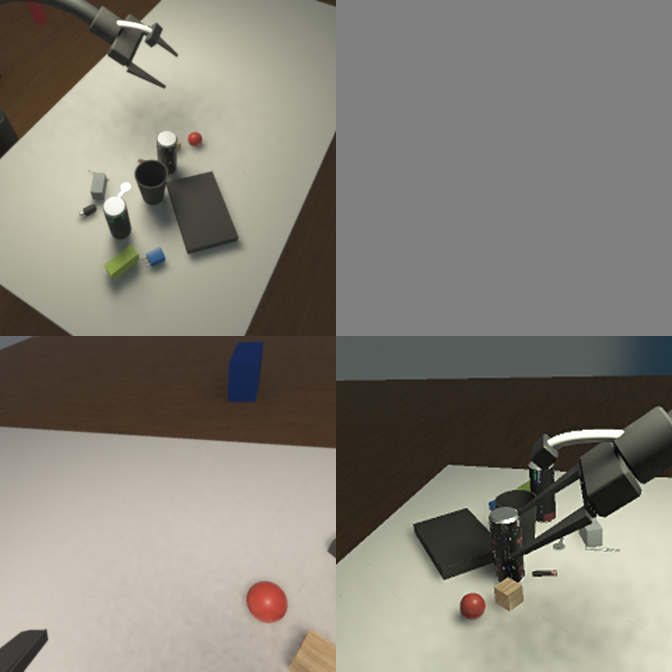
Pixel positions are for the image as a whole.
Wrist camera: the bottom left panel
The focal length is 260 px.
Hey, which is nearer the camera, the ball located at (266,602) or pixel (129,514)?
A) pixel (129,514)
B) the ball located at (266,602)
B
Hey, which is nearer the camera, the cube located at (318,655) or pixel (125,670)?
A) pixel (125,670)
B) the cube located at (318,655)
B
Hey, which is nearer the camera, pixel (214,500) or pixel (164,397)?
A) pixel (164,397)
B) pixel (214,500)
B
Hey, which is nearer the camera, pixel (307,399) or pixel (103,534)?
A) pixel (307,399)
B) pixel (103,534)
B
